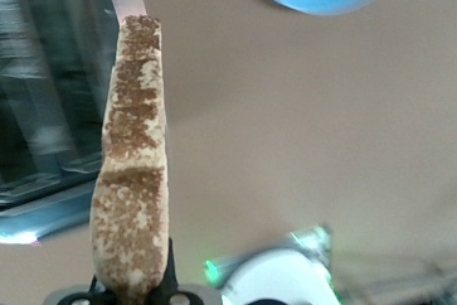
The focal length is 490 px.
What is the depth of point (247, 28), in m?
0.539
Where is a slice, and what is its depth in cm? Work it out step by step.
Position in the image: (132, 153)
Endpoints: (93, 195), (168, 195)
Span in pixels = 168 - 93 = 75 px
Physical span ≈ 1.9 cm
Distance from the camera = focal length * physical span / span in pixels = 490 * 1.9 / 75 = 12.4 cm
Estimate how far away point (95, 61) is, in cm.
31.7
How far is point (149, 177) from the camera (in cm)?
12.4
